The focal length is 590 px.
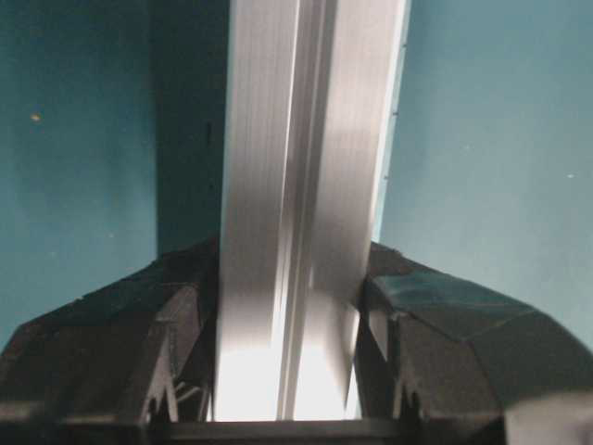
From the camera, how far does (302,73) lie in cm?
11.0

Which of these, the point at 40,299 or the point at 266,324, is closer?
the point at 266,324

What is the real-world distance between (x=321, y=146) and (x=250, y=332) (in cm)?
4.1

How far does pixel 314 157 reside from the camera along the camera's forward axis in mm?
113

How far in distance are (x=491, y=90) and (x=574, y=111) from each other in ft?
0.088

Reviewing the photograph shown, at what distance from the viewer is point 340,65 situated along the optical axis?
4.22 inches

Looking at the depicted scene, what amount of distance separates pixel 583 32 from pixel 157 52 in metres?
0.124

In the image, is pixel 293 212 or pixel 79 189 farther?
pixel 79 189

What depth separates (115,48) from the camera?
171mm

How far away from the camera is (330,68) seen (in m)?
0.107

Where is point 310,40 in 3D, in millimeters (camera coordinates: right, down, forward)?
(5, -33, 108)

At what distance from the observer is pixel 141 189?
0.606 ft

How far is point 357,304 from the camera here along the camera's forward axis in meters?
0.120

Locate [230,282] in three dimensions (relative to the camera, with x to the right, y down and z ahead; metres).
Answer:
(-0.011, 0.013, 0.119)

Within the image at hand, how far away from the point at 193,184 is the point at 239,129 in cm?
7.5

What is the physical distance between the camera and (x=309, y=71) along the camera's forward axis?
110mm

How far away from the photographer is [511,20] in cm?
16.9

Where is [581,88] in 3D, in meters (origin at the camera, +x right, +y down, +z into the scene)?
(0.089, -0.039, 0.176)

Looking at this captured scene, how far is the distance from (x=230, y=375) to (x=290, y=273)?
25 millimetres

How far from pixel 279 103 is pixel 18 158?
10.8 cm

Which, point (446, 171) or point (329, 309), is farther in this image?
point (446, 171)
